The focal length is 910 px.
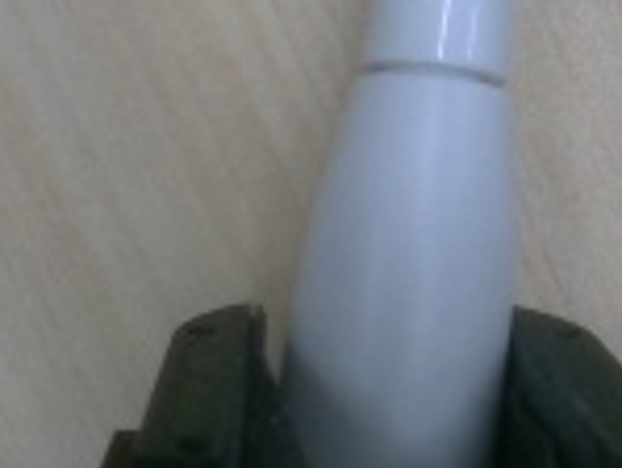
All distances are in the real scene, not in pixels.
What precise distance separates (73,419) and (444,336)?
56 millimetres

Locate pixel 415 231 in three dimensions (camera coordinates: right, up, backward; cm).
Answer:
(0.9, 0.0, -8.1)

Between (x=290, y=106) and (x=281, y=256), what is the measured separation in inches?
0.72

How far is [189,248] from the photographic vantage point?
0.372 ft

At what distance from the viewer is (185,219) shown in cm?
11.3

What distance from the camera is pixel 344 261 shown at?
83 millimetres

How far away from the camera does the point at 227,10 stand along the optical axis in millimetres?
112

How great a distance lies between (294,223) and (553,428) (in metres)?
0.045

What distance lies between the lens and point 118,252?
11.4 centimetres

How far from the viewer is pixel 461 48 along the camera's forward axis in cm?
8.2

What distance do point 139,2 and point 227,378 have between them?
0.053m

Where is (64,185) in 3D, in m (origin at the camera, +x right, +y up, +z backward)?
(-0.031, 0.006, -0.113)

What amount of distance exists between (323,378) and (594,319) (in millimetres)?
45

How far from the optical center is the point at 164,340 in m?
0.114

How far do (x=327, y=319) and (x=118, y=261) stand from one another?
40mm

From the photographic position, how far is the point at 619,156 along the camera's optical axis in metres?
0.112

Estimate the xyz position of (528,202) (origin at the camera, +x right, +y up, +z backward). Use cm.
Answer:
(2.7, 0.4, -11.3)

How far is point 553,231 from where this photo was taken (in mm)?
113
